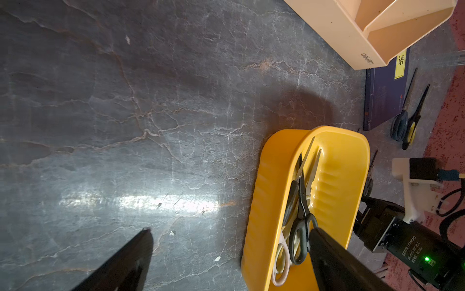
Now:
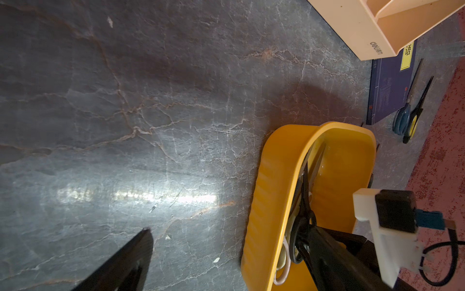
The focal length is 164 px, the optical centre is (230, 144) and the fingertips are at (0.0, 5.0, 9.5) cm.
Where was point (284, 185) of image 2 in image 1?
[280, 186]
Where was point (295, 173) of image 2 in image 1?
[289, 173]
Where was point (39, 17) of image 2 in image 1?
[71, 37]
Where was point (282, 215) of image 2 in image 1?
[278, 214]
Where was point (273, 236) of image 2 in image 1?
[270, 234]
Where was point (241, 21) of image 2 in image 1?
[240, 37]
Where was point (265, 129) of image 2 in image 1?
[264, 133]
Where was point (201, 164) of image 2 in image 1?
[204, 164]
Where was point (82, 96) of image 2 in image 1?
[101, 102]
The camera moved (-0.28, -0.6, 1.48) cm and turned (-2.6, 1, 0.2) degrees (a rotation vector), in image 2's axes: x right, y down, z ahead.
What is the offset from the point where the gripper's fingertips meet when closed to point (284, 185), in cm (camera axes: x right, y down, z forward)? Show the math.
In image 1: (280, 186)
Lens distortion: small
Without the rotation = (280, 186) rotated by (2.6, -1, -0.2) degrees = (277, 178)
Shift in x = 277 - 284 = -7 px, too small to triangulate
Depth ~ 15.5 cm
Right of the camera ~ 5.1 cm
Down from the camera ~ 3.6 cm
Offset = (right, down, depth) - fingertips = (5.1, 3.6, 15.5) - (0.0, 5.0, 9.5) = (5.1, -1.4, 6.0) cm
Between the fingers? no
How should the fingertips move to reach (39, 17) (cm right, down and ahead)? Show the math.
In image 1: (71, 37)
Lens distortion: small
Without the rotation = (71, 37) rotated by (2.6, -1, -0.2) degrees = (60, 25)
Shift in x = 60 - 39 = 21 px
Pixels from centre = 60 - 230 = -170 px
Depth = (focal length * move right - pixels from centre * move ahead) / shift = (164 * (-0.28) - (-170) * 1.48) / 21 = (-45.92 - (-251.6)) / 21 = 205.68 / 21 = 9.8 cm
Right of the camera ~ -11.5 cm
Down from the camera ~ -7.1 cm
Offset = (right, down, depth) - fingertips = (-11.5, -7.1, 9.8) - (0.0, 5.0, 9.5) = (-11.5, -12.1, 0.3) cm
Between the fingers? no
